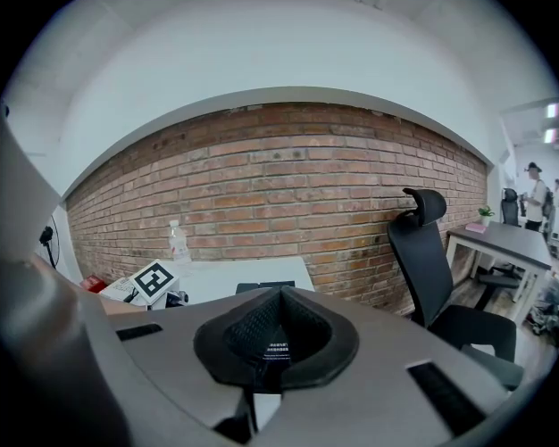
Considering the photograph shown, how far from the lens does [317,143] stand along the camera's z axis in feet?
1.717

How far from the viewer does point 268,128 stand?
51.2cm

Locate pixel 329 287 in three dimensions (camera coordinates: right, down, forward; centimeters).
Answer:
(25.9, 33.8, 64.8)

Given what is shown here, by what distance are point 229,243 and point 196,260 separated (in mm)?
224

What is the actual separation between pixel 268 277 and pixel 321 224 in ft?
1.056

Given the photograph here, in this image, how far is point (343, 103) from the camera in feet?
1.430

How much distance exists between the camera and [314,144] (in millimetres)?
524

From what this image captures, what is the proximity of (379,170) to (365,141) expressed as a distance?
0.158 metres

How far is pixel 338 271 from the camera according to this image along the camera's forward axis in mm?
630

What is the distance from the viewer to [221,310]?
68 millimetres

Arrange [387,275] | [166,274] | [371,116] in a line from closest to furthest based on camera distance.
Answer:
[166,274] → [371,116] → [387,275]

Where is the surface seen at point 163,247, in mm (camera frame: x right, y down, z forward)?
(-636, 134, 608)

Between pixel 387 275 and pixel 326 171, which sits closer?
pixel 326 171

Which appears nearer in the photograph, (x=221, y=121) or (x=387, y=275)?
(x=221, y=121)

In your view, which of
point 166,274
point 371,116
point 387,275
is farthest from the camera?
point 387,275

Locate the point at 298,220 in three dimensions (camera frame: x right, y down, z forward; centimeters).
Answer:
(8.4, -1.2, 58.3)

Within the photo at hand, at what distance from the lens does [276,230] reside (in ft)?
1.937

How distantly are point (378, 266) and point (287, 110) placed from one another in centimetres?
91.0

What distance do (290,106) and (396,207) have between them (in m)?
0.721

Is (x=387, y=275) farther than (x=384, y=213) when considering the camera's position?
Yes

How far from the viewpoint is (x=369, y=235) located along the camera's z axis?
597 mm

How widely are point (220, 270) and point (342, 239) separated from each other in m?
0.564

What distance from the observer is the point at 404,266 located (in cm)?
36.6
